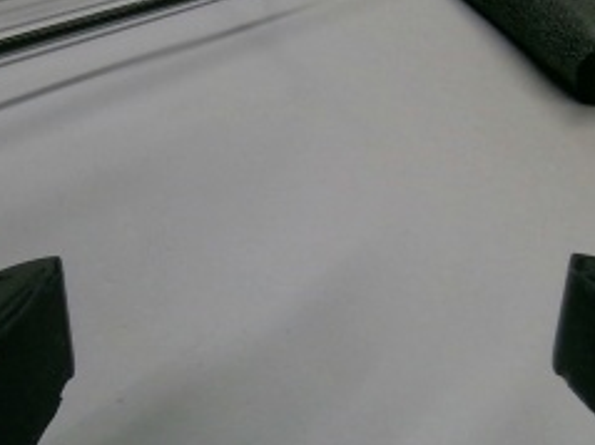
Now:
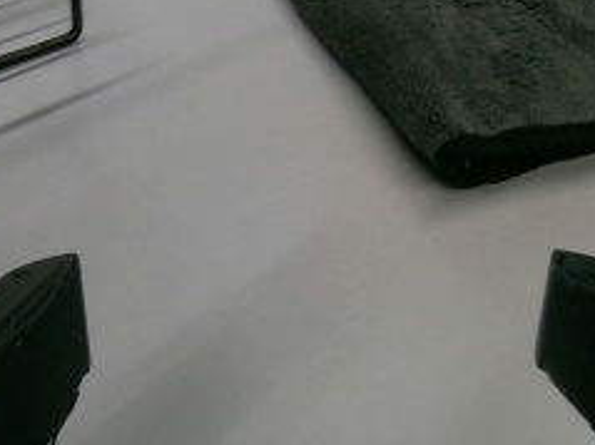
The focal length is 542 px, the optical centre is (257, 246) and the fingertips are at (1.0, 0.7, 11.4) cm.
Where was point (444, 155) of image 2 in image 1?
[587, 66]
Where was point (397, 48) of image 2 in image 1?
out of view
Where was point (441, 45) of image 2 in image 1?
out of view
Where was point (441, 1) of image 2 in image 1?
out of view
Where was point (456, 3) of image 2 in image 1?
out of view
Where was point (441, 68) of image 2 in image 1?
[577, 2]
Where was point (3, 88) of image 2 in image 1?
[208, 9]
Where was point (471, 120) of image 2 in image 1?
out of view
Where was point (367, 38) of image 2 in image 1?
out of view
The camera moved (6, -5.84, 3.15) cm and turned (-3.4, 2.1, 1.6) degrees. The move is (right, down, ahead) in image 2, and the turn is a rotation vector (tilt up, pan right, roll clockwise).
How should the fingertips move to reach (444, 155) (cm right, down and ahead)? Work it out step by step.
In image 1: (587, 66)
Lens distortion: small
Without the rotation = (587, 66) rotated by (3.4, -2.1, -1.6) degrees = (562, 25)
Parallax in y = 25 - 155 = -130 px
Pixels from centre = 25 - 246 = -221 px
Depth = (focal length * move down - pixels from centre * move ahead) / parallax = (542 * (-5.84) - (-221) * 3.15) / (-130) = (-3165.28 - (-696.15)) / (-130) = -2469.13 / (-130) = 19.0 cm
Right of the camera = (x - centre x) * depth / focal length = (444 - 257) * 19.0 / 542 = 6.6 cm
Down from the camera = (y - centre y) * depth / focal length = (155 - 246) * 19.0 / 542 = -3.2 cm
Offset = (right, down, depth) - fingertips = (6.6, -3.2, 19.0) - (1.0, 0.7, 11.4) = (5.6, -3.9, 7.6) cm
Is that point where the fingertips would close? no
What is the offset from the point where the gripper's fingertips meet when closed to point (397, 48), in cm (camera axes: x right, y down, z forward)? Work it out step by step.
In image 1: out of view, so can't triangulate
Depth: about 21.4 cm
Right of the camera = (x - centre x) * depth / focal length = (397 - 257) * 21.4 / 542 = 5.5 cm
Down from the camera = (y - centre y) * depth / focal length = (48 - 246) * 21.4 / 542 = -7.8 cm
Offset = (right, down, depth) - fingertips = (5.5, -7.8, 21.4) - (1.0, 0.7, 11.4) = (4.5, -8.5, 10.0) cm
Is that point where the fingertips would close? no
